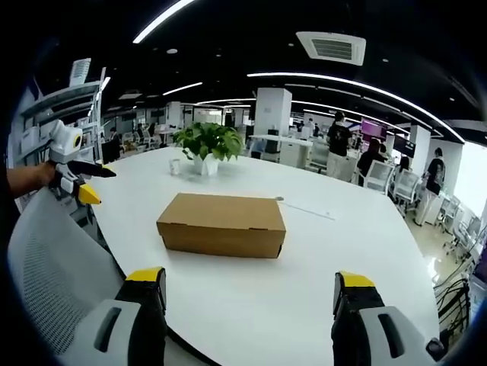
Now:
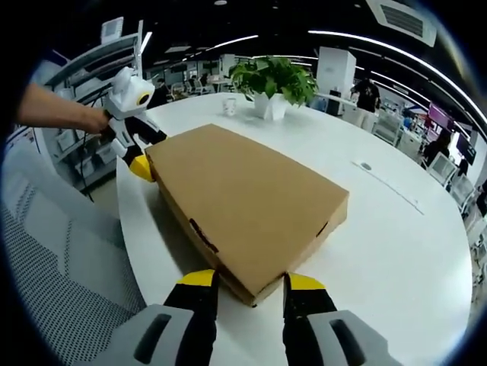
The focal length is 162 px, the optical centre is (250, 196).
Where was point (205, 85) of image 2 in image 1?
[152, 136]
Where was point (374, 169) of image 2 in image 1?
[286, 199]
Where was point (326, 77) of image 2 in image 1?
[264, 117]
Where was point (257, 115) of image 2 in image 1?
[197, 172]
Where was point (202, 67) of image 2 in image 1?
[150, 115]
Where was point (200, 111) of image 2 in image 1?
[152, 170]
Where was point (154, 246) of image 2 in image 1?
[141, 265]
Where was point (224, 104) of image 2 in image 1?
[171, 164]
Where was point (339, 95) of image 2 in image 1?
[277, 133]
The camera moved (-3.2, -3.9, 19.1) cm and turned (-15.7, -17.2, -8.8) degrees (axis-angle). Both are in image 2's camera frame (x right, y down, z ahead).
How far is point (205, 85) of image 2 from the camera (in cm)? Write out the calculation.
In image 1: (152, 136)
Lens distortion: too large to triangulate
Depth by eye: about 462.6 cm
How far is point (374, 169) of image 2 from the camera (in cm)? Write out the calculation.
In image 1: (286, 199)
Lens distortion: too large to triangulate
Depth by eye: about 39.7 cm
